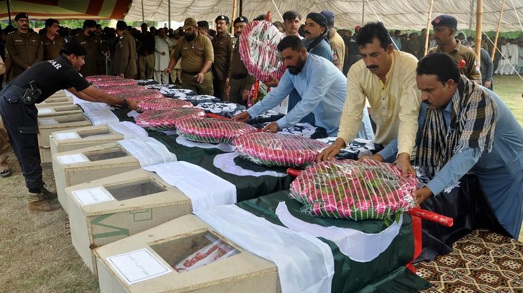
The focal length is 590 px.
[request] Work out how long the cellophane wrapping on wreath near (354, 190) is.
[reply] Probably 48 cm.
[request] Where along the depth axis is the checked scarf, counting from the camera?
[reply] 262 cm or so.
